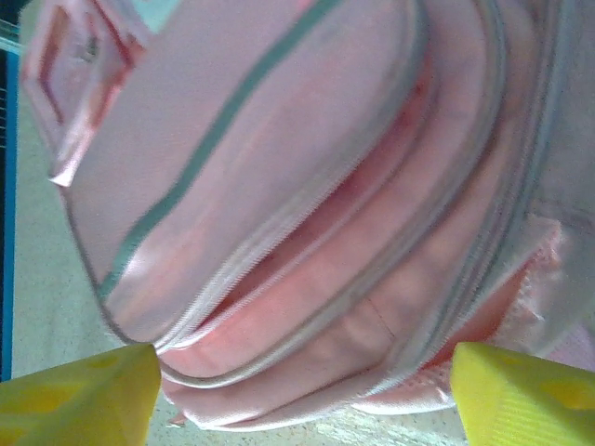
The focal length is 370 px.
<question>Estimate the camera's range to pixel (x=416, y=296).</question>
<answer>It's roughly 15.4 centimeters from the lens.</answer>
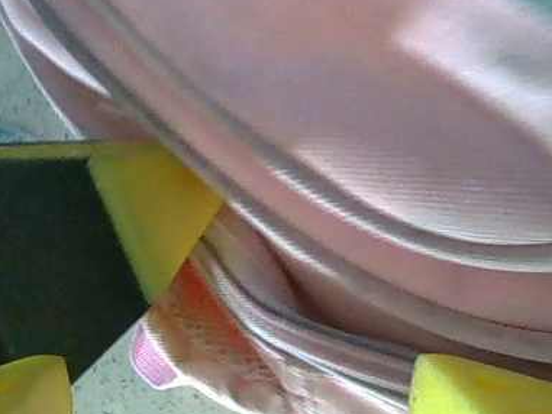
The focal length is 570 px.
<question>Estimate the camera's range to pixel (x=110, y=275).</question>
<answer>It's roughly 12.1 centimeters from the lens.</answer>
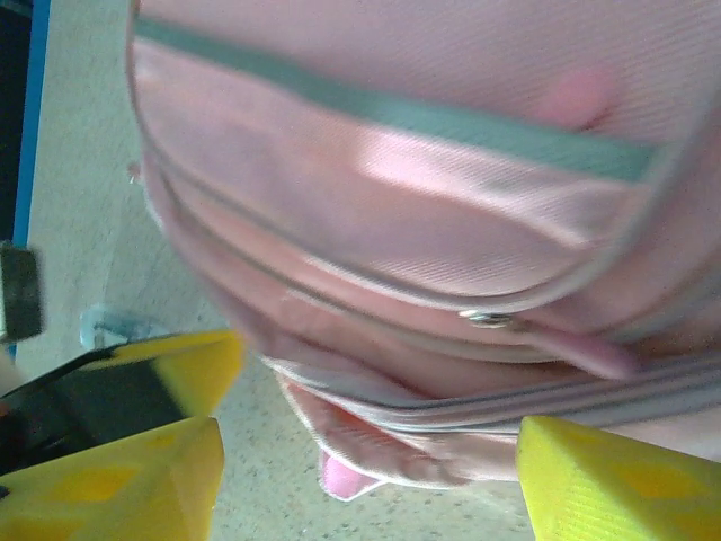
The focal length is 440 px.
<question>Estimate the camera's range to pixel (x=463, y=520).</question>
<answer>It's roughly 20.8 centimeters from the lens.</answer>
